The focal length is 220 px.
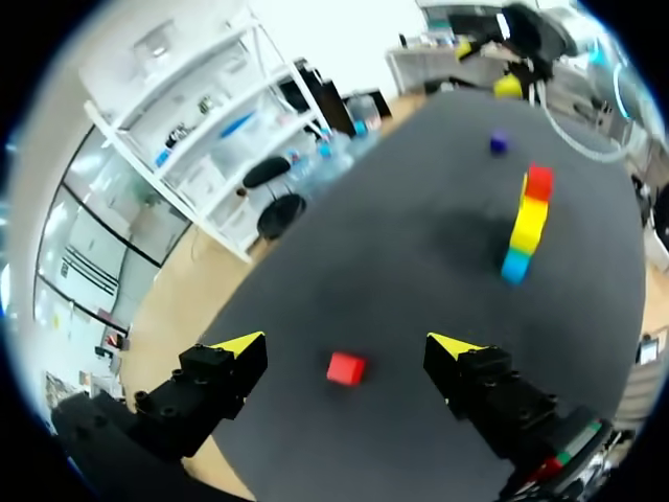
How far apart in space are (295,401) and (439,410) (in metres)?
0.187

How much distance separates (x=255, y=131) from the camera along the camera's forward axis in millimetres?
1156

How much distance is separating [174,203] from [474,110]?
1.507 meters

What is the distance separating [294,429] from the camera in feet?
0.740

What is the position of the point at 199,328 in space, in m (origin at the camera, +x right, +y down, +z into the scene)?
(-1.245, 0.628, 1.510)

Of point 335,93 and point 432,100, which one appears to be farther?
point 335,93

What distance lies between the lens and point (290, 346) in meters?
0.296

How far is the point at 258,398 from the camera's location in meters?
0.266

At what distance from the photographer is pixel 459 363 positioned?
2.70 inches

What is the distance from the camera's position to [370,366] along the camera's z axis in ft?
0.797

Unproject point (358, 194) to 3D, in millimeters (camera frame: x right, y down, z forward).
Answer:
(25, -117, 408)

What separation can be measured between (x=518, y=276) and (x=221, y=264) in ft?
6.811

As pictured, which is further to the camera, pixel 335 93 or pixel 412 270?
pixel 335 93

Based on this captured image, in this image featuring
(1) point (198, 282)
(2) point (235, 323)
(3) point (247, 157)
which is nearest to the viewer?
(2) point (235, 323)

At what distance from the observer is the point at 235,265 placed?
1691 millimetres

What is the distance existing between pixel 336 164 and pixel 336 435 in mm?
1225

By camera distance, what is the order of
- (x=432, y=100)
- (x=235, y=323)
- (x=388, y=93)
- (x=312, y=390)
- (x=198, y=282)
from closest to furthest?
(x=312, y=390) < (x=235, y=323) < (x=432, y=100) < (x=198, y=282) < (x=388, y=93)

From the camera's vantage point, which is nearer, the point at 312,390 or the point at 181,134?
the point at 312,390

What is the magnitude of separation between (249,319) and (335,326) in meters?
0.166

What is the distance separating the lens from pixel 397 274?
11.56 inches

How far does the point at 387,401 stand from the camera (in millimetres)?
213

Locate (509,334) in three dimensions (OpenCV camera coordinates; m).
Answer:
(0.194, 0.092, 0.193)

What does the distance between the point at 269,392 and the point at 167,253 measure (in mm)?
3452
